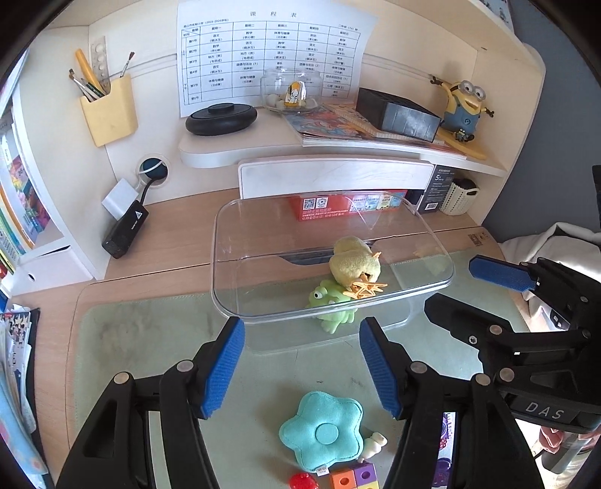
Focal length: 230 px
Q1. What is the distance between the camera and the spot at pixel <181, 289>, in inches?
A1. Roughly 10.8 in

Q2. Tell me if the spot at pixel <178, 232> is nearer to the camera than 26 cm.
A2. No

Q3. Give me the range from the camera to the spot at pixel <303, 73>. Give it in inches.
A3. Roughly 9.0 in

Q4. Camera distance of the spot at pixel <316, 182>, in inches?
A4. Roughly 9.1 in

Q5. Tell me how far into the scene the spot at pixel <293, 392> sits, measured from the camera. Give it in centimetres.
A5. Roughly 20.7 cm

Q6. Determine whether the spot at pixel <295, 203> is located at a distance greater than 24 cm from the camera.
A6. Yes

